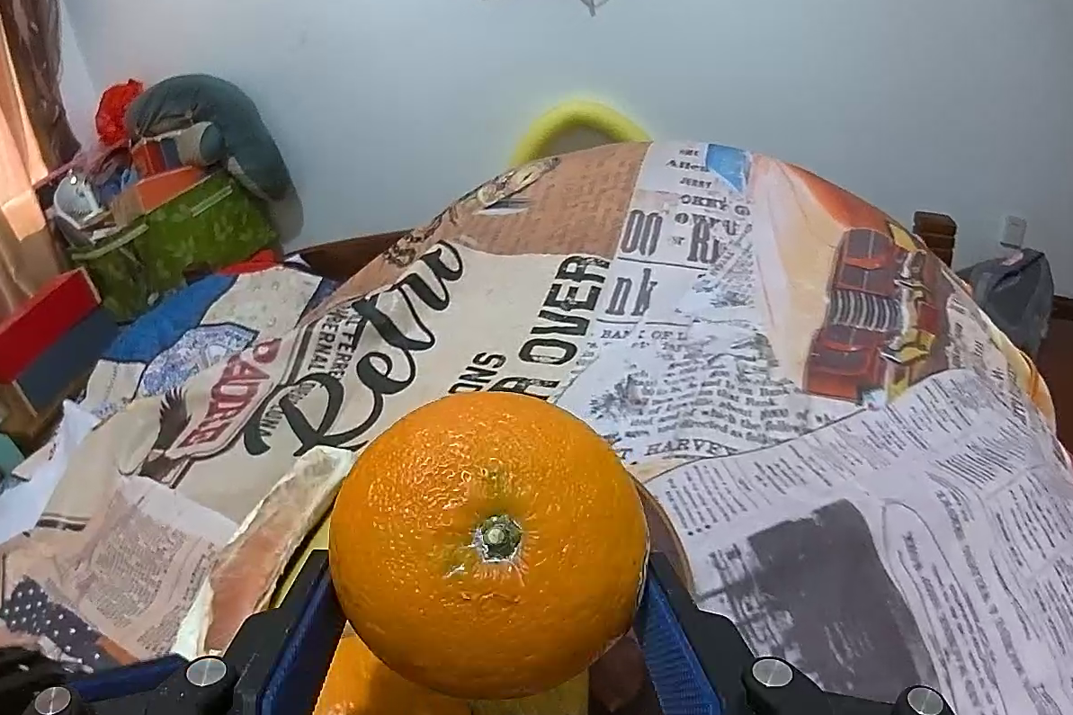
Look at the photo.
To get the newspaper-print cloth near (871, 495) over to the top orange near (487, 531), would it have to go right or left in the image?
Left.
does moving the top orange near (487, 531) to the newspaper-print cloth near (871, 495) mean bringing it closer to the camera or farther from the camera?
Farther.
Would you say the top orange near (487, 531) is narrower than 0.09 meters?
Yes.
